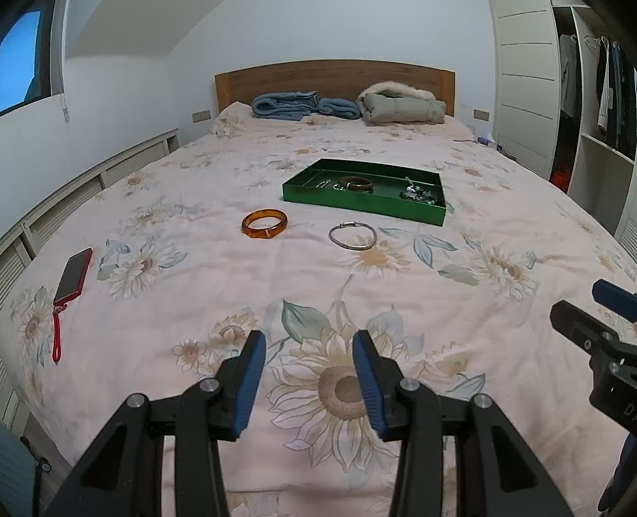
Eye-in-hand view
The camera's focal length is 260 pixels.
The spot at pixel x=135, y=332: more than 0.14 meters from the lens or not?
a: No
b: Yes
Answer: b
Measure the straight-line distance from the spot at pixel x=459, y=254 to the spot at pixel x=460, y=381.
a: 0.203 meters
b: 0.294 meters
c: 0.424 meters
d: 0.613 meters
Answer: a
Of the spot at pixel x=227, y=291 and the spot at pixel x=460, y=381, which one is farther from the camera?
a: the spot at pixel x=227, y=291
b: the spot at pixel x=460, y=381
Answer: a
What's the distance from my viewpoint to the spot at pixel x=480, y=356?
a: 0.200 meters
b: 0.770 meters
c: 0.491 meters
d: 0.313 meters
Answer: a
